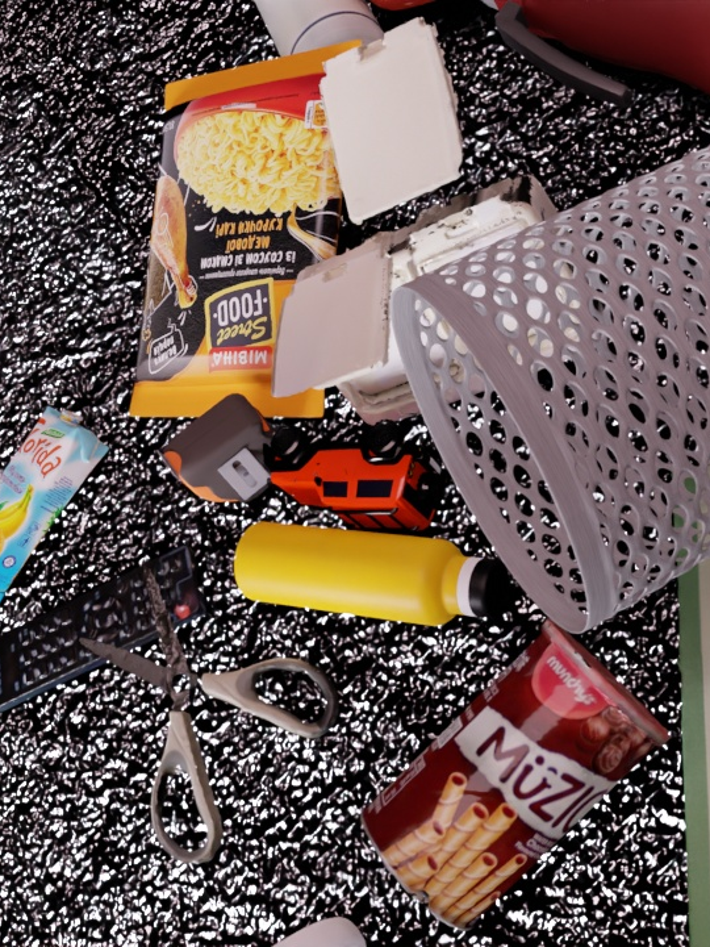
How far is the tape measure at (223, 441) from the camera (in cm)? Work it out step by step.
Opposite edges: (180, 481), (264, 420)
True size parallel to the image plane: about 5.9 cm
Size in the image = sqrt((264 - 180)^2 + (481 - 420)^2) = 104 px
Focal length: about 1210 px
Distance = focal length * true size / size in the image = 1210 * 5.9 / 104 = 68.6 cm
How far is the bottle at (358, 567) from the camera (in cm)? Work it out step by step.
Opposite edges: (235, 555), (515, 593)
True size parallel to the image plane: about 14.4 cm
Size in the image = sqrt((515 - 235)^2 + (593 - 555)^2) = 283 px
Distance = focal length * true size / size in the image = 1210 * 14.4 / 283 = 61.6 cm
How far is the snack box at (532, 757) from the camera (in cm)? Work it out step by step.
Opposite edges: (401, 886), (612, 676)
True size parallel to the image plane: about 12.9 cm
Size in the image = sqrt((612 - 401)^2 + (886 - 676)^2) = 298 px
Distance = focal length * true size / size in the image = 1210 * 12.9 / 298 = 52.4 cm
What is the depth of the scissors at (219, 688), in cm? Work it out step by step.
Opposite edges: (142, 567), (325, 732)
True size parallel to the image plane: about 13.1 cm
Size in the image = sqrt((325 - 142)^2 + (732 - 567)^2) = 246 px
Distance = focal length * true size / size in the image = 1210 * 13.1 / 246 = 64.4 cm
